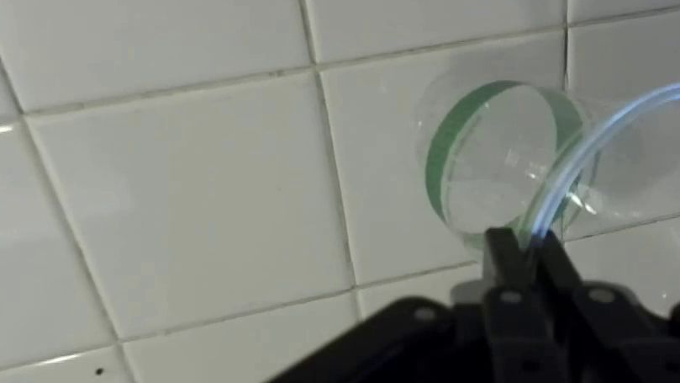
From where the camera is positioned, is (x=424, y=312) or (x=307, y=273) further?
(x=307, y=273)

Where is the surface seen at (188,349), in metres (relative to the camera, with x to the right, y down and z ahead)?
(-0.072, 0.077, 0.307)

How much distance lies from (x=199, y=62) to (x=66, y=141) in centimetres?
6.1

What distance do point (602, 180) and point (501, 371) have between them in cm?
23.3

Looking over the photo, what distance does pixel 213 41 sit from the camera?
24.7 cm

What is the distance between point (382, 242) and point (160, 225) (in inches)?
3.94

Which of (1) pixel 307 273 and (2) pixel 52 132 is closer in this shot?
(2) pixel 52 132

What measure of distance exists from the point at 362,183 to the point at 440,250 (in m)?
0.06

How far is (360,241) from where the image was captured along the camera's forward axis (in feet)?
0.96

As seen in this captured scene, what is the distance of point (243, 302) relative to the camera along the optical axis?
0.983 feet

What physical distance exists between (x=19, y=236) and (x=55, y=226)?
0.048 ft

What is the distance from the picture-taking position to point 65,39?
0.24m

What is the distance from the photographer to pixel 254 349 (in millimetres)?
313

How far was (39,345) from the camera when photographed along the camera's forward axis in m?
0.29

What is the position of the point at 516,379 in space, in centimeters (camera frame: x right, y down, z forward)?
(2.7, 2.9, 9.2)

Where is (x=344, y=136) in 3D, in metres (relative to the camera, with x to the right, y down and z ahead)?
(0.002, -0.024, 0.270)

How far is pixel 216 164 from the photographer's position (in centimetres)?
26.9

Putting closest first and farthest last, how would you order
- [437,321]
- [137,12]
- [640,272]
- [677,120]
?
[437,321] → [137,12] → [677,120] → [640,272]

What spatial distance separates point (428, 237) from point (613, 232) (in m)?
0.10

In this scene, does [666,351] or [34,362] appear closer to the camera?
[666,351]

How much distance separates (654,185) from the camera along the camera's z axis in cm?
30.4

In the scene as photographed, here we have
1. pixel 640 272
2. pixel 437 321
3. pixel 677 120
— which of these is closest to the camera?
pixel 437 321

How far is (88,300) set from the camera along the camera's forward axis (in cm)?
28.8
